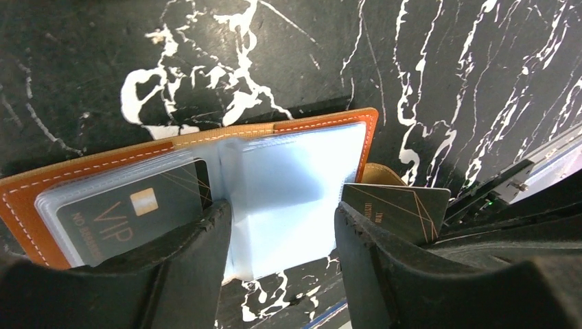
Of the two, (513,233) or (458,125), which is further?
(458,125)

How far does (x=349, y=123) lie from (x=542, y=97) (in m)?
0.265

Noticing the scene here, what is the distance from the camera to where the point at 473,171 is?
11.75 inches

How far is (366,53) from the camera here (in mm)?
146

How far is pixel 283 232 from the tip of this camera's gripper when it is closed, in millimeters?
20

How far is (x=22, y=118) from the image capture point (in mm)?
90

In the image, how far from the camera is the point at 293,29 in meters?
0.120

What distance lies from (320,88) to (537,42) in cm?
20.3

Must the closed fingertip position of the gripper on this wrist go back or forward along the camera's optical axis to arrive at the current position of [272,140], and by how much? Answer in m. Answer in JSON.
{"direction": "back", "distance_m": 0.021}

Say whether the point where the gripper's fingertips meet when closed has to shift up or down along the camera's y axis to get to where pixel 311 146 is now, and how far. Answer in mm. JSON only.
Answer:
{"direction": "up", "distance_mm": 27}

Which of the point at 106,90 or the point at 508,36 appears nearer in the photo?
the point at 106,90

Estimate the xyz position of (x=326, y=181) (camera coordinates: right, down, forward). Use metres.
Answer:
(0.021, 0.007, 0.153)

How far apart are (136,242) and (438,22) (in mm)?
187

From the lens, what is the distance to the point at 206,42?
0.106 m

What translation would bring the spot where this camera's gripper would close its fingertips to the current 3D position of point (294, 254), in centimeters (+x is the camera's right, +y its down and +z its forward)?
(0.8, 3.4, 2.6)

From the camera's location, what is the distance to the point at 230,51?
0.112m

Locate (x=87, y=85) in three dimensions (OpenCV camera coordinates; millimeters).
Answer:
(-64, -26, 94)

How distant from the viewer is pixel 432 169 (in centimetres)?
25.0

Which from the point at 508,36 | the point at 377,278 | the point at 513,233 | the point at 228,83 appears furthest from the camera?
the point at 508,36

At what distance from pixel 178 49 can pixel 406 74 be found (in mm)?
126

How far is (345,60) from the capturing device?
0.464ft

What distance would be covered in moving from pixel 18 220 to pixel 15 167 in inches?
0.77

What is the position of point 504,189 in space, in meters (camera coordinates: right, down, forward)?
(0.271, 0.027, 0.363)

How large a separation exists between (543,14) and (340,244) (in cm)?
22.8

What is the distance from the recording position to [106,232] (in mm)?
116

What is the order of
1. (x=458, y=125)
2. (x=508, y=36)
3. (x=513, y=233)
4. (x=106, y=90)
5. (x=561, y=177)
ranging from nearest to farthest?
(x=106, y=90), (x=513, y=233), (x=508, y=36), (x=458, y=125), (x=561, y=177)

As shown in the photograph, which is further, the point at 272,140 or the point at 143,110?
the point at 272,140
